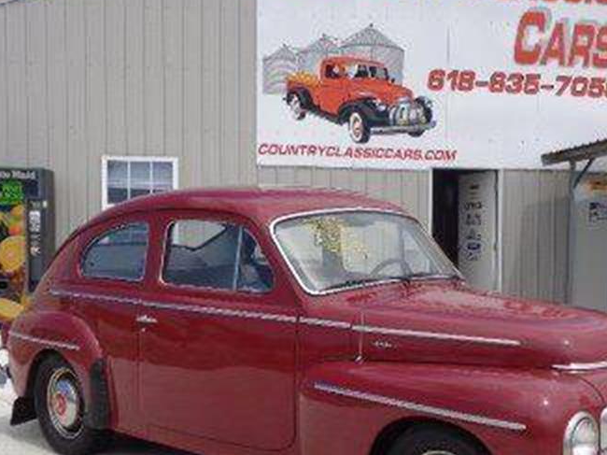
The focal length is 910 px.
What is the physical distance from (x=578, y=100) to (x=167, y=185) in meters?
5.89

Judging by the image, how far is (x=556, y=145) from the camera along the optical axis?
12.9 meters

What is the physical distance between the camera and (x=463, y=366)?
12.9 feet

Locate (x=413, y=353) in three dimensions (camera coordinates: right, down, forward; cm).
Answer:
(50, 57, 410)

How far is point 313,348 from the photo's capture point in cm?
443

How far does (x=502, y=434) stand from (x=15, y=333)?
3767 mm

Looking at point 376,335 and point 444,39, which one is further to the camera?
point 444,39

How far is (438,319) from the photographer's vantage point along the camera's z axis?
4123 mm

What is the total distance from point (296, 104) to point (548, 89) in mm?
3579

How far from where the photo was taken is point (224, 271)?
16.3 ft

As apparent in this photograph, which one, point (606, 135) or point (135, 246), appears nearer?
point (135, 246)

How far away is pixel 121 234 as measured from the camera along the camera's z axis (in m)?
5.72

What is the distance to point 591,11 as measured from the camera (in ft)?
42.3

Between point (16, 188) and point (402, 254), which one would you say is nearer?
point (402, 254)

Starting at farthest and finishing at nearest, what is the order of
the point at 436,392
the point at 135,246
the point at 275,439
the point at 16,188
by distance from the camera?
the point at 16,188 > the point at 135,246 > the point at 275,439 > the point at 436,392

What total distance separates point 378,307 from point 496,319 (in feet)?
1.92

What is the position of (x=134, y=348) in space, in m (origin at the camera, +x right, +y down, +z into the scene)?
(-0.96, 0.70, 5.34)

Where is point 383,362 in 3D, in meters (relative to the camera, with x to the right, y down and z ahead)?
(0.37, 0.62, 4.17)

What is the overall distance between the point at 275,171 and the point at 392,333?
28.2 feet

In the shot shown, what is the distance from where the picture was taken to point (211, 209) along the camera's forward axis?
516cm

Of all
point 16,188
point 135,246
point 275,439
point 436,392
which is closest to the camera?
point 436,392

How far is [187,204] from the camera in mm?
5334

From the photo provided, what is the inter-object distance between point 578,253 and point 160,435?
909cm
